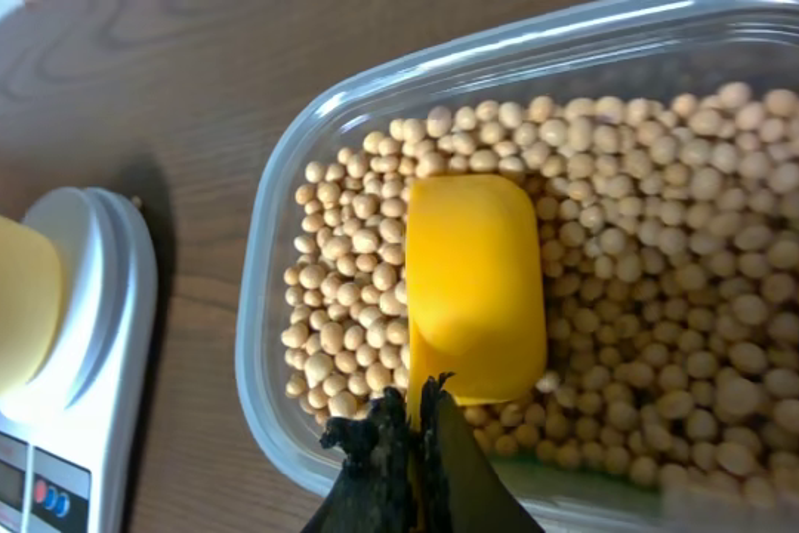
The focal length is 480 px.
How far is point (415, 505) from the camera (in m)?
0.06
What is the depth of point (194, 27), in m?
0.33
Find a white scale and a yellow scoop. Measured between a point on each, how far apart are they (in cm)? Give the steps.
White scale: at (56, 428), depth ≈ 27.5 cm
Yellow scoop: at (474, 273), depth ≈ 10.9 cm
Difference in the image plane ≈ 23.4 cm
Depth difference = 27.5 − 10.9 = 16.6 cm
Distance = √(difference in the image plane² + depth difference²) = √(23.4² + 16.6²) = 28.7 cm
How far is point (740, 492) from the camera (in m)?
0.09
